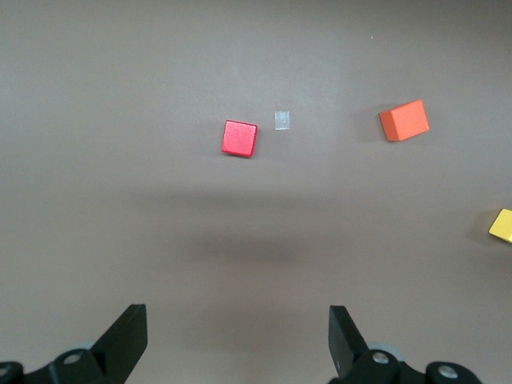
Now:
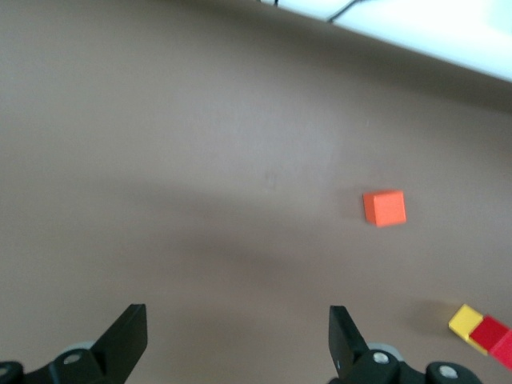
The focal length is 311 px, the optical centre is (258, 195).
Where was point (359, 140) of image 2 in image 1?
[366, 57]
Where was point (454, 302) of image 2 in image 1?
[493, 208]
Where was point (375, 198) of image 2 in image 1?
[393, 113]
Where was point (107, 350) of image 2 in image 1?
on the gripper
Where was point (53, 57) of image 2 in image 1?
[37, 35]
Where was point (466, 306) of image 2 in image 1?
[505, 210]
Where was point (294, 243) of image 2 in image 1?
[317, 178]
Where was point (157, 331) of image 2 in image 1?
[199, 290]
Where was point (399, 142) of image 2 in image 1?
[409, 50]
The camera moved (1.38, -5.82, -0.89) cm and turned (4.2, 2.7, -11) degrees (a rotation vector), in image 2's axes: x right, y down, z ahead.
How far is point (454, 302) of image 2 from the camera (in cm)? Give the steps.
Match in image 1: (493, 208)
Lens distortion: small
Corrected for the turn = (493, 208) rotated by (-4.2, -2.7, 11) degrees = (464, 272)
Parallax in y = 272 - 302 = -30 px
Pixels from centre = 272 - 195 = 77 px
Depth = (focal length · move down - pixels from centre · move ahead) / parallax = (311 · (-5.82) - 77 · (-0.89)) / (-30) = (-1810.02 - (-68.53)) / (-30) = -1741.49 / (-30) = 58.0 cm
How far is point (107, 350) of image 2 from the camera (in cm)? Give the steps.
Match in image 1: it moves with the camera, so can't triangulate
Depth ≈ 11.3 cm
